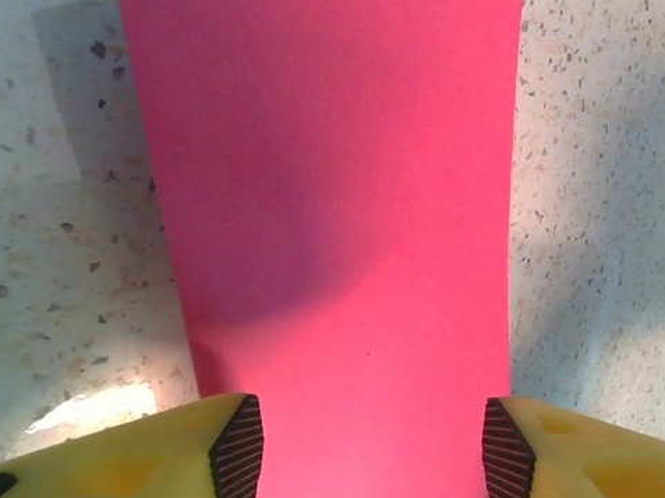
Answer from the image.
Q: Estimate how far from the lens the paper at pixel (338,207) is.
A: 12.0 cm
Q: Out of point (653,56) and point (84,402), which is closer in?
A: Point (84,402)
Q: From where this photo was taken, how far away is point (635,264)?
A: 25.4 cm
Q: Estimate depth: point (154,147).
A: 9.3 cm
